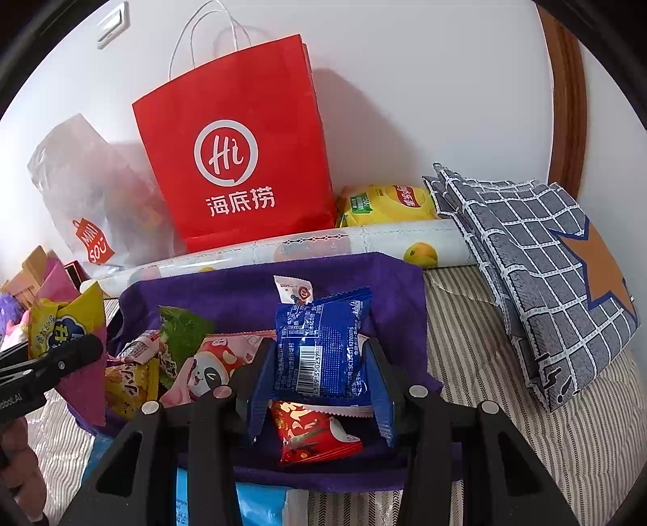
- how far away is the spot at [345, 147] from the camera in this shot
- Approximately 34.2 cm
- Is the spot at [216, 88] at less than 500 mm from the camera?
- Yes
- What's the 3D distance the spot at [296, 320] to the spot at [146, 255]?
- Approximately 33.5 cm
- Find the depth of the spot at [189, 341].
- Approximately 19.8 cm
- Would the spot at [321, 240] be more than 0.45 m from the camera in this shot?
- No
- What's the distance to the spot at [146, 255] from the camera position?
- Approximately 32.1 cm
